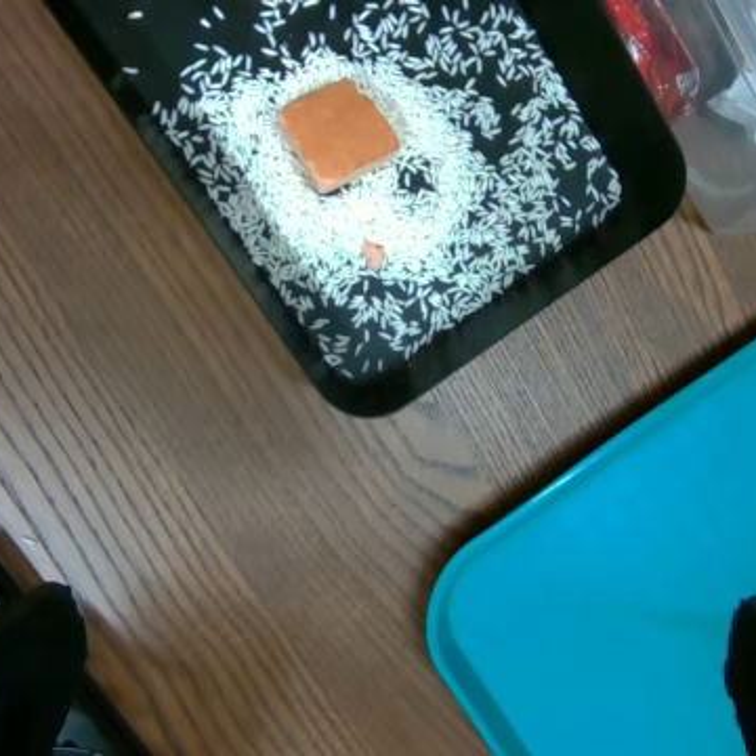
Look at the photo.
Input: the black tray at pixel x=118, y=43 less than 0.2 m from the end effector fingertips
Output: no
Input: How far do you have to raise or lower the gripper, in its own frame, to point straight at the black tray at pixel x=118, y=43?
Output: up: 0.074 m
